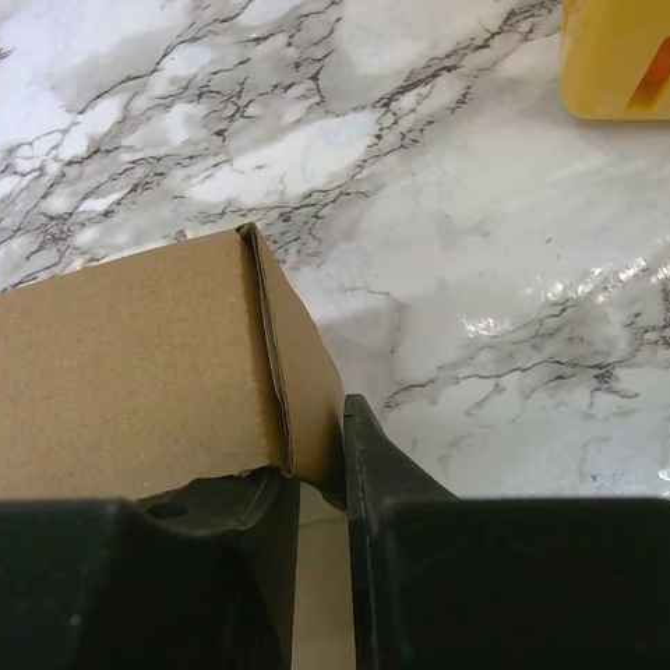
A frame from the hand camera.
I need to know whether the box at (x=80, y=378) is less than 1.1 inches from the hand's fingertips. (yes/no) No
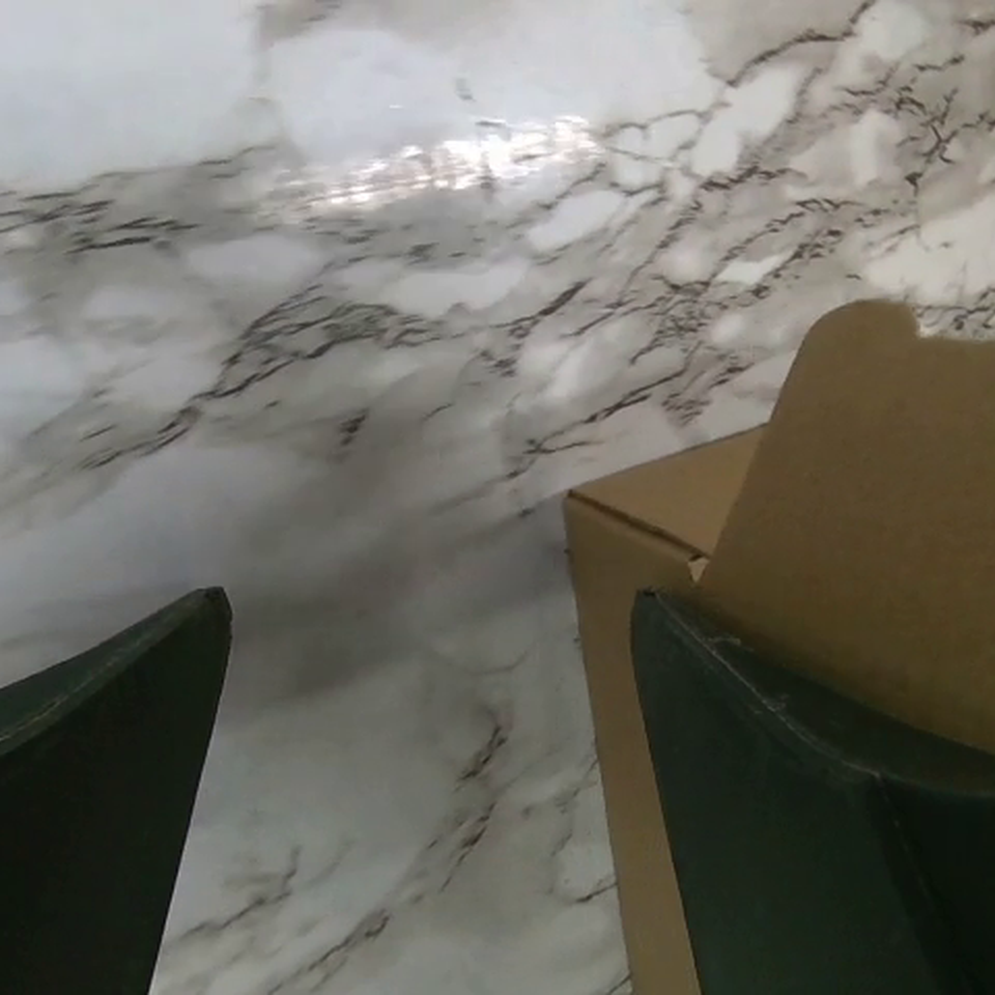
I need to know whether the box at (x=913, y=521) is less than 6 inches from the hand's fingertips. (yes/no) Yes
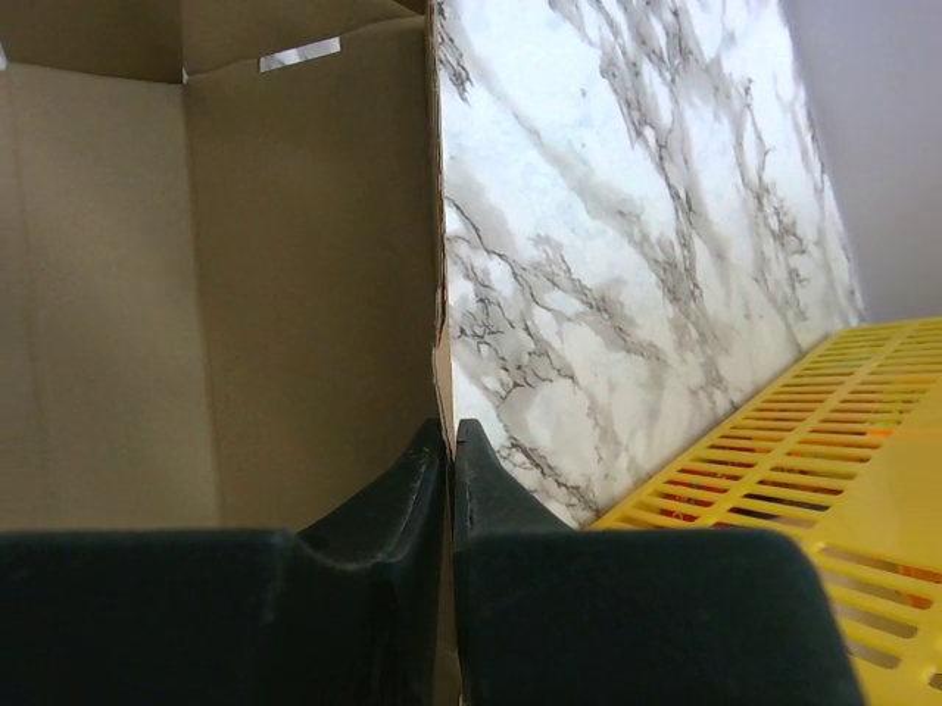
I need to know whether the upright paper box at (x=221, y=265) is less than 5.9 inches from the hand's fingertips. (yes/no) Yes
